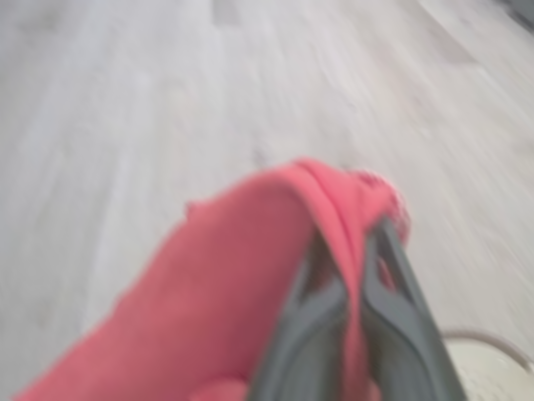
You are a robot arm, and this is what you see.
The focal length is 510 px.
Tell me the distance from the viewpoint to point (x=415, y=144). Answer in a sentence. I'd estimate 42.0 in.
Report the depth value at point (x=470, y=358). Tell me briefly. Close to 20.5 in.
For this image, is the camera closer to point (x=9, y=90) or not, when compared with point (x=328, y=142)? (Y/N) N.
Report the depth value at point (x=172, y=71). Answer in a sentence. It's 53.9 in away.
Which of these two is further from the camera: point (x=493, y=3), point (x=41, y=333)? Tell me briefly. Probably point (x=493, y=3).
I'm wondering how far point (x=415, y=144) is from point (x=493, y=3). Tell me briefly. Around 44.3 in.
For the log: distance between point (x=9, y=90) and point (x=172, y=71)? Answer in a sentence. It comes to 14.3 in.
